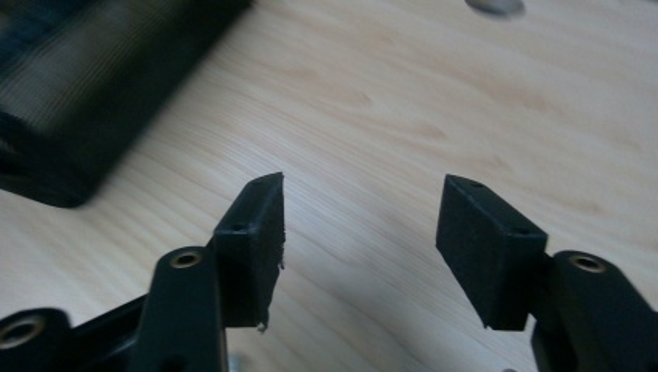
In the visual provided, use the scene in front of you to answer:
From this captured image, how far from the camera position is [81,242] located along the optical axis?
0.154 m

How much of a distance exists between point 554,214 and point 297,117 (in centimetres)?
14.8

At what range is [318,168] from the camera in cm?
18.1

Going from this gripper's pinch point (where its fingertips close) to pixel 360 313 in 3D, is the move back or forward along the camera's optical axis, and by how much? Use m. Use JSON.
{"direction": "forward", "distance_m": 0.028}

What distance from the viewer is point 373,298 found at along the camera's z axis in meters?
0.144

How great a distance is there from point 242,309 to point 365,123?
0.146m

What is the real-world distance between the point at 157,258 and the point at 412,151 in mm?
140

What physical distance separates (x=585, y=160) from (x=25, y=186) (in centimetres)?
28.3

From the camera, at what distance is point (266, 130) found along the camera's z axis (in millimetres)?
195

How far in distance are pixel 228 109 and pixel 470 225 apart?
162mm

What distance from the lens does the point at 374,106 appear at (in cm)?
20.9

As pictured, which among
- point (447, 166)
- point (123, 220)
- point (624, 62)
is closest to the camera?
point (123, 220)

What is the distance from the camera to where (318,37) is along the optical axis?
0.247 metres

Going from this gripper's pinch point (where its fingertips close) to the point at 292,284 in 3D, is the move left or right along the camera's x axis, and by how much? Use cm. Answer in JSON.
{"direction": "left", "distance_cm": 2.4}

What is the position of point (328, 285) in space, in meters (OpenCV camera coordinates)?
(0.000, 0.043, 0.146)

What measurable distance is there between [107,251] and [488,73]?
0.248 metres

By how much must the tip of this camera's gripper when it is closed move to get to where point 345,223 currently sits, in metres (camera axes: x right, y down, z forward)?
(0.000, 0.010, 0.051)

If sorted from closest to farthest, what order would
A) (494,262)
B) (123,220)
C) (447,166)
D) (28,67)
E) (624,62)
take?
(494,262)
(28,67)
(123,220)
(447,166)
(624,62)

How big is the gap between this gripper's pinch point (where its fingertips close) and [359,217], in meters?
0.054

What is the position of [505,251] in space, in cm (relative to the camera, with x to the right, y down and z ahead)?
(3.8, 1.4, 7.2)

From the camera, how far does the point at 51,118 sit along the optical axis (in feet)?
0.425

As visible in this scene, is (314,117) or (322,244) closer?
(322,244)

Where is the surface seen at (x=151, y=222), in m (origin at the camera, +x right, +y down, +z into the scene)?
(-0.084, 0.017, 0.160)

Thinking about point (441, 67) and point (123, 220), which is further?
point (441, 67)

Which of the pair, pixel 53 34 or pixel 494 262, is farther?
pixel 53 34

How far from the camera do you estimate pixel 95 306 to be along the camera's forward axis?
0.454 feet

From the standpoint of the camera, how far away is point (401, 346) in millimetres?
134
